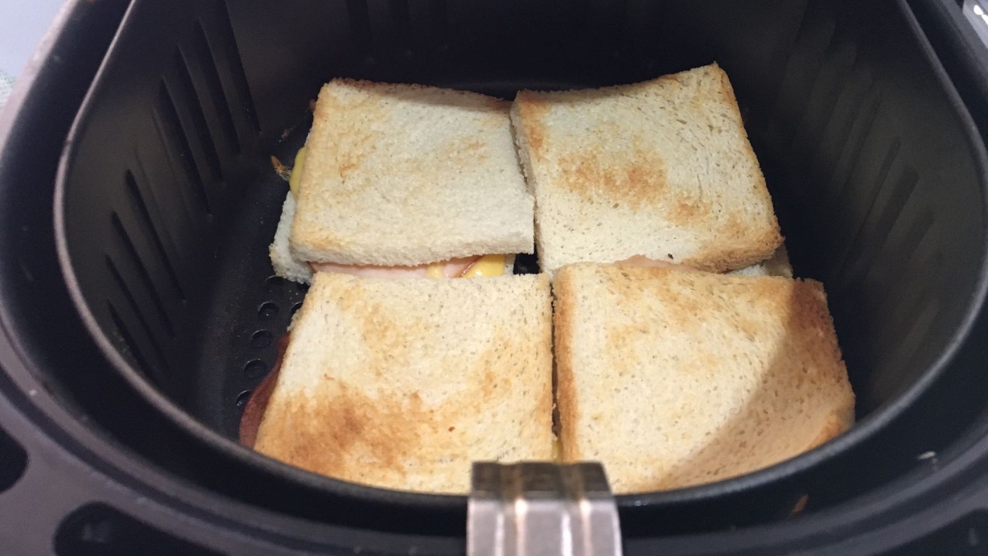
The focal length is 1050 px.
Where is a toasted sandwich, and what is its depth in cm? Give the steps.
Position in the image: (413, 379)
Opposite edges: (253, 408), (549, 355)
Apparent size = √((549 − 253)² + (408 − 355)²) = 301 px
Real size ≈ 10.0 cm
Distance from the camera = focal length × real size / apparent size = 1050 × 10.0 / 301 = 34.9 cm
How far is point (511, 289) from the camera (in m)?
0.369
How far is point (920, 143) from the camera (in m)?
0.331
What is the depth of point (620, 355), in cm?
34.8
